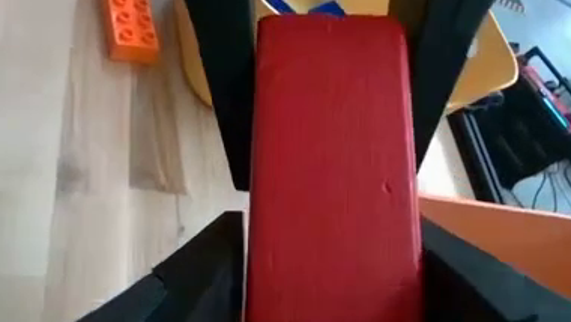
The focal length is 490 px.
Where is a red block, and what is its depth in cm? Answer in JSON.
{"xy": [335, 220], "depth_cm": 8.4}
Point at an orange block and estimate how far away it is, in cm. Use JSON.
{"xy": [131, 36], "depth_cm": 34.3}
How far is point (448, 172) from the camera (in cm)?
49.9
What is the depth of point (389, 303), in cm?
8.0
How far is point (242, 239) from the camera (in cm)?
9.1
